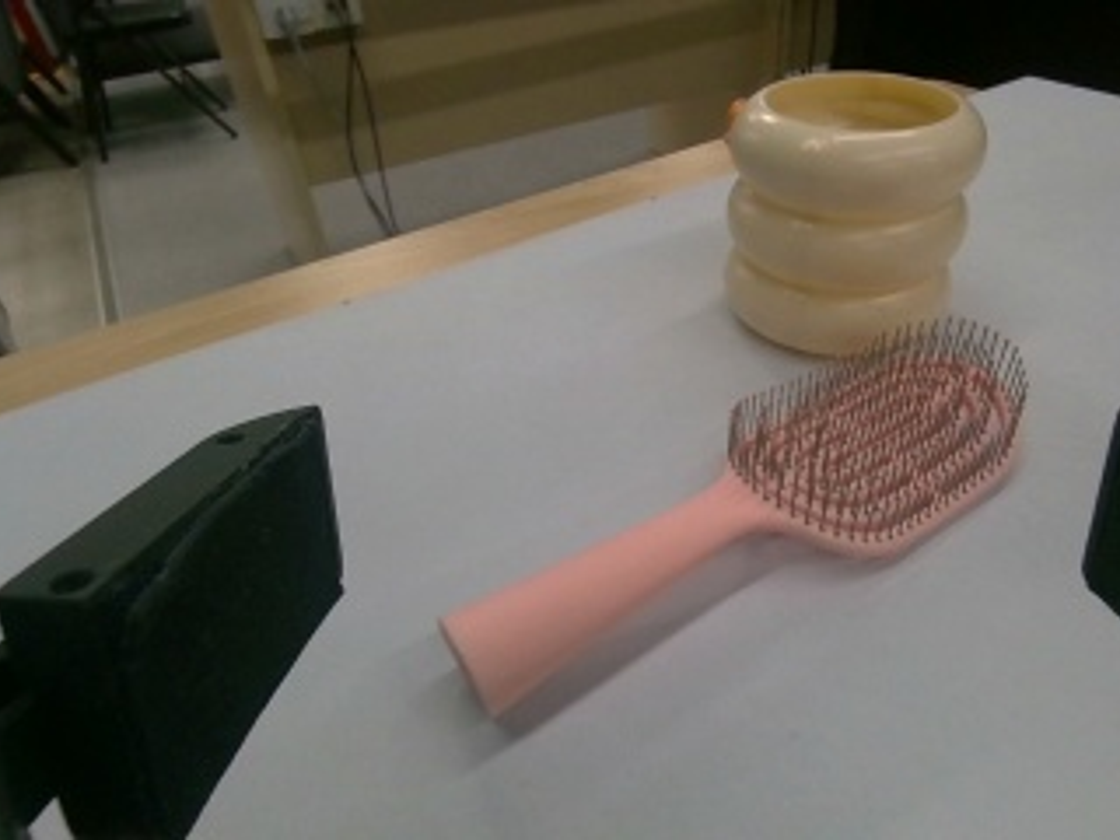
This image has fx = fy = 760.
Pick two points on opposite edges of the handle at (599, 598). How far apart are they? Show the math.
Real size ≈ 10.1 cm
Edge pixels: (464, 667), (764, 516)
Size in the image = √((764 - 464)² + (667 - 516)²) = 336 px
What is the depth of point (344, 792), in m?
0.200
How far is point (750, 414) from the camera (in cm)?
31.4
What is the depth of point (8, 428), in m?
0.326
